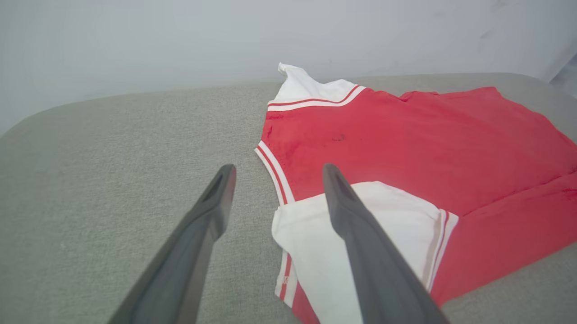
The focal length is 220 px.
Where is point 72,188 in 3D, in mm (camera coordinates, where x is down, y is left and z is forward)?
(37, 232, 228)

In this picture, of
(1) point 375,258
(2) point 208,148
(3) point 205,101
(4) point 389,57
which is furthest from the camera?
(4) point 389,57

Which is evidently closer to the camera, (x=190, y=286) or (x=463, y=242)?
(x=190, y=286)

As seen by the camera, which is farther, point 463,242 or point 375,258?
point 463,242

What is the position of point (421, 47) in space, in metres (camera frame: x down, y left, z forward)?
(-0.303, -0.378, 0.616)

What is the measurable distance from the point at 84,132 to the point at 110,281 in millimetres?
227

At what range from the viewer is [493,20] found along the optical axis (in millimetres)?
592

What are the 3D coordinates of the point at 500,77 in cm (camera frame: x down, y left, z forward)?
(-16.8, -46.5, 46.2)

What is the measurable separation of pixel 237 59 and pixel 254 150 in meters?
0.364

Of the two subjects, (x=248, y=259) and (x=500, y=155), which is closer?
(x=248, y=259)

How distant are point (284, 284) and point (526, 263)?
0.733 feet

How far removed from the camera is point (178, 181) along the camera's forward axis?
0.235 m

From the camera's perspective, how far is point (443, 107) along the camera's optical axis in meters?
0.329

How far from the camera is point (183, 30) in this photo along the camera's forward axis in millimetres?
469

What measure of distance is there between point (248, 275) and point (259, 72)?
0.506m

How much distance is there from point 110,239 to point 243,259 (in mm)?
123

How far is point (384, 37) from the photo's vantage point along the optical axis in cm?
57.1

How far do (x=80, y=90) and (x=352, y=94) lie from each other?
0.634m

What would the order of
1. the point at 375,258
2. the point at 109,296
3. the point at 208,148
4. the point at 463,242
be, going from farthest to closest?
1. the point at 208,148
2. the point at 463,242
3. the point at 109,296
4. the point at 375,258

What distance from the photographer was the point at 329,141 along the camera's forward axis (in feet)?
0.919

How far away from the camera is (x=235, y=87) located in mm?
377

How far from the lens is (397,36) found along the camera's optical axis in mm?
577

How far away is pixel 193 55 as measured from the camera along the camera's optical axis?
0.511 metres
